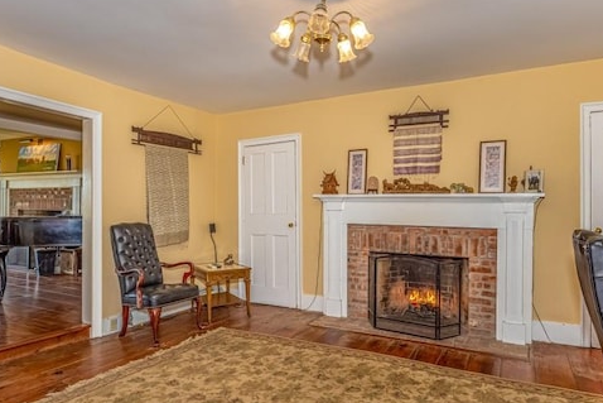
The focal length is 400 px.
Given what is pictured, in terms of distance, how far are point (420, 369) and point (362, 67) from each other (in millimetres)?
2648

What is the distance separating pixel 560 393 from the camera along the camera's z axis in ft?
8.18

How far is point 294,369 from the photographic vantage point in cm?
298

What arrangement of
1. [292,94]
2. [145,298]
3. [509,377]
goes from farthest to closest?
[292,94]
[145,298]
[509,377]

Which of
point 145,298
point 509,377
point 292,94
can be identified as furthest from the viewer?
point 292,94

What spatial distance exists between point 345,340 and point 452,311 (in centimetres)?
115

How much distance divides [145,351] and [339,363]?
1.72m

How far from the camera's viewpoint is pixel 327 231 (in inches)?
180

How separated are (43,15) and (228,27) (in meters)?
1.23

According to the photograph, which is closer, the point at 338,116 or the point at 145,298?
the point at 145,298

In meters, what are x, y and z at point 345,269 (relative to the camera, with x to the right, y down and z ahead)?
(0.51, 0.79, 4.48)

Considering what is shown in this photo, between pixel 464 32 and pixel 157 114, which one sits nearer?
pixel 464 32

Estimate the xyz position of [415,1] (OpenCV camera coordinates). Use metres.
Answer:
(0.72, -1.23, 2.50)

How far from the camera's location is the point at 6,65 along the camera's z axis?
11.2 ft

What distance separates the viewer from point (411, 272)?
4.18 meters

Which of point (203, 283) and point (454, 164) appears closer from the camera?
point (454, 164)

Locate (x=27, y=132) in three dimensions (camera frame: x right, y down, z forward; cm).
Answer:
(-415, -104, 628)

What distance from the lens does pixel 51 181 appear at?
317 inches

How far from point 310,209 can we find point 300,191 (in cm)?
26

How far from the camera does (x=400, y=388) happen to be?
262 cm

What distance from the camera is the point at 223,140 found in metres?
5.55

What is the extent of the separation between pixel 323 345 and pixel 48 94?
10.9 feet

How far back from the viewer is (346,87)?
4322mm
